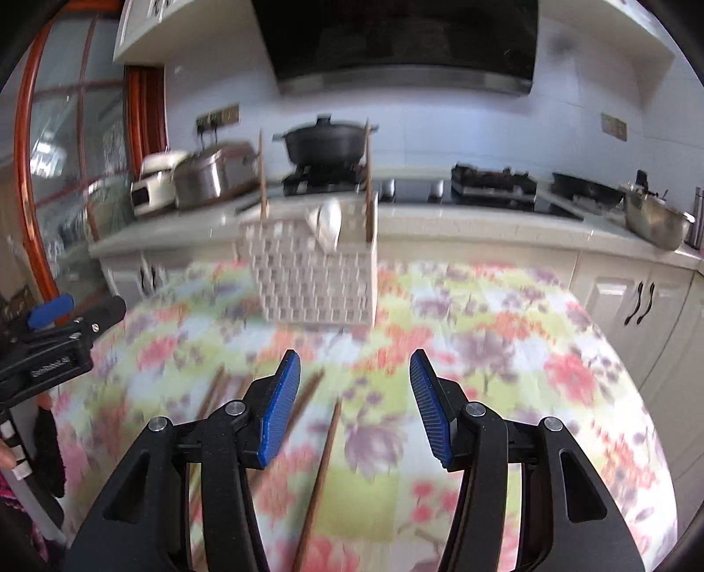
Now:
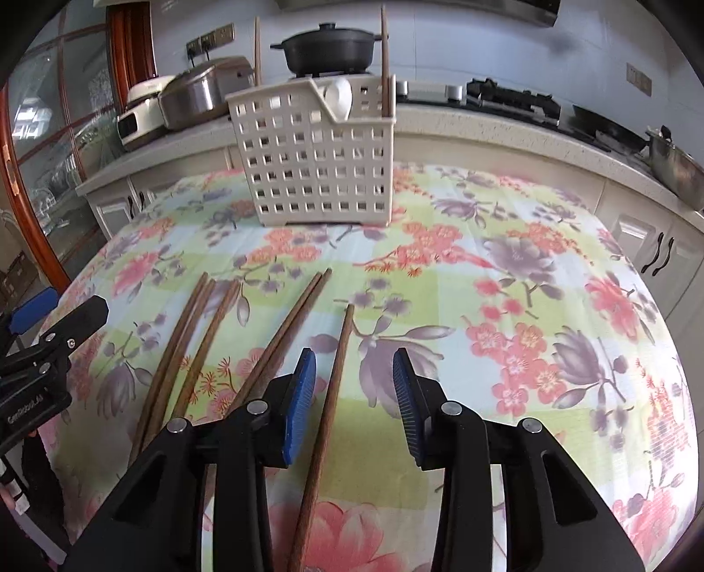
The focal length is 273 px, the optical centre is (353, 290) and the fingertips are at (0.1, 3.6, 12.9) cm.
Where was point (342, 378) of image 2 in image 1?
[331, 454]
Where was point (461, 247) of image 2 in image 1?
[432, 346]
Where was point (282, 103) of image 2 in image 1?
[284, 230]
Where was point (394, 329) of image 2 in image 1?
[372, 419]
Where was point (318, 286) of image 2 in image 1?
[314, 384]
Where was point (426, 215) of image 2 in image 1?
[405, 318]
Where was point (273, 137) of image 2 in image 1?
[278, 256]
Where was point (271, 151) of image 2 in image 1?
[276, 267]
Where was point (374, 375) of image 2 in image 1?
[356, 450]
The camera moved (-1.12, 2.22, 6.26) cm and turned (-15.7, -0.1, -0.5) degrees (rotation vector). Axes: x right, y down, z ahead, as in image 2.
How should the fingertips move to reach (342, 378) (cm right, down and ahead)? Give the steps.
Match in image 1: (331, 454)
Lens distortion: too large to triangulate
Depth by eye ~ 15.3 cm
Right of the camera ~ -0.7 cm
Down from the camera ~ 5.1 cm
Offset = (right, down, depth) - fingertips = (-0.7, 5.1, 15.3) - (0.1, 3.6, 12.9) = (-0.8, 1.5, 2.4) cm
Between the fingers? no
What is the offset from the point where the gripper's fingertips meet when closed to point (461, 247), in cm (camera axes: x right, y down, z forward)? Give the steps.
Match in image 1: (432, 346)
Lens distortion: too large to triangulate
Depth by eye ~ 23.5 cm
Right of the camera ~ 9.9 cm
Down from the camera ~ -3.9 cm
Offset = (right, down, depth) - fingertips = (9.9, -3.9, 23.5) - (0.1, 3.6, 12.9) = (9.8, -7.5, 10.6) cm
Between the fingers? no
